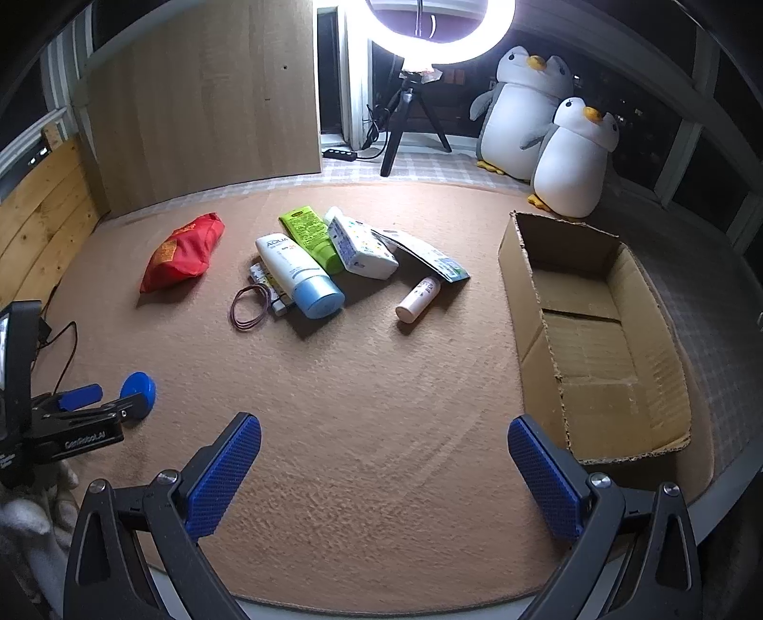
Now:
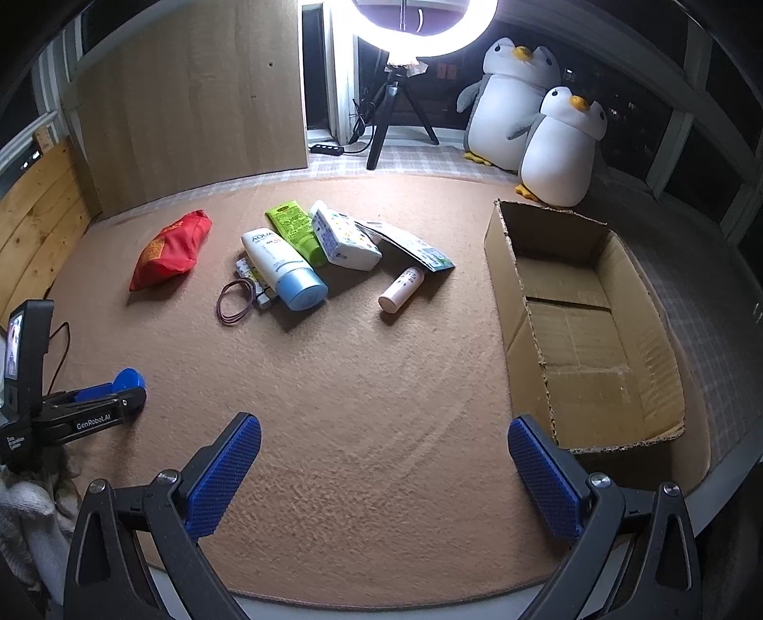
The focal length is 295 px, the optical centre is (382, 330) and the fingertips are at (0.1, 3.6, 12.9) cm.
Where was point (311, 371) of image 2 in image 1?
[328, 379]
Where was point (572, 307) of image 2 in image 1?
[583, 319]
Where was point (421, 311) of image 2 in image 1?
[437, 321]
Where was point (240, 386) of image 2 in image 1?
[255, 392]
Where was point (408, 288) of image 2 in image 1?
[425, 298]
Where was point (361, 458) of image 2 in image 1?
[378, 467]
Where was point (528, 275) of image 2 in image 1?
[542, 287]
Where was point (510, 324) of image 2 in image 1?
[525, 336]
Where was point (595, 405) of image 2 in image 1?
[604, 415]
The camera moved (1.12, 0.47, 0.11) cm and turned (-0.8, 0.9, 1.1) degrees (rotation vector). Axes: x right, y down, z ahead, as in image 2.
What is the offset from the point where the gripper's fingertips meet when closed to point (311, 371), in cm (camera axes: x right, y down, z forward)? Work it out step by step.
Same point in image 1: (328, 379)
Lens distortion: too large to triangulate
Estimated depth ≈ 24.2 cm
Right of the camera ≈ -6.0 cm
Down from the camera ≈ 3.4 cm
Offset = (right, down, depth) - fingertips = (-6.0, 3.4, 24.2) - (0.1, 3.6, 12.9) = (-6.1, -0.2, 11.3) cm
Between the fingers? no
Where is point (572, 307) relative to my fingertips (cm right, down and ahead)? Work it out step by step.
Same point in image 1: (583, 319)
Lens distortion: too large to triangulate
Estimated depth ≈ 27.4 cm
Right of the camera ≈ 20.8 cm
Down from the camera ≈ -2.5 cm
Offset = (right, down, depth) - fingertips = (20.8, -2.5, 27.4) - (0.1, 3.6, 12.9) = (20.7, -6.1, 14.5) cm
Between the fingers? no
